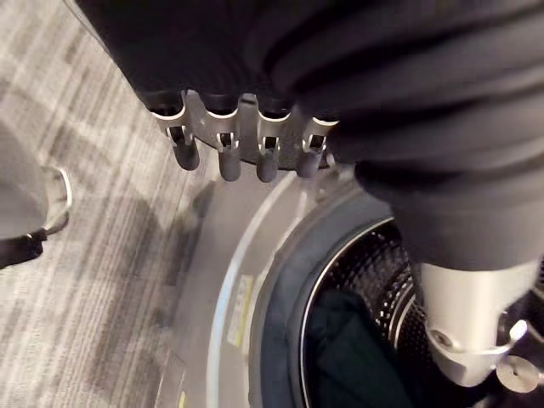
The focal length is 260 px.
Relative to the camera, the spot at pixel <527, 328> sits at a depth of 174 mm.
From the lens, the spot at pixel <72, 234> is about 429 mm away.
Seen from the camera, of the spot at pixel <88, 198> and the spot at pixel <428, 222> the further one is the spot at pixel <88, 198>.
Seen from the camera, the spot at pixel <420, 172> lies at a depth of 66 mm.
From the lens, the spot at pixel <402, 210> is about 74 mm away.
